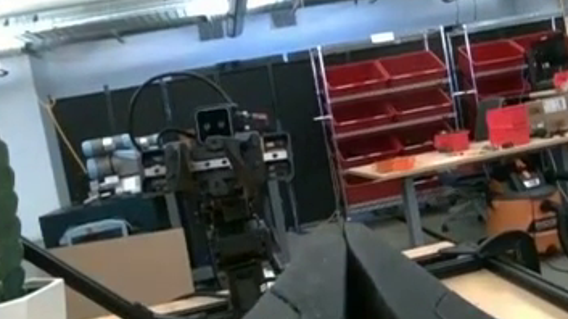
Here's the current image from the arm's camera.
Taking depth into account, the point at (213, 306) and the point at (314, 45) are 4.74 meters apart.
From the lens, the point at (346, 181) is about 4.42 meters away.
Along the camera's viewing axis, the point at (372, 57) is 4.92 meters out.
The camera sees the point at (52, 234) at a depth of 2.55 meters.
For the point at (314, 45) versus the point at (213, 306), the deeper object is the point at (314, 45).
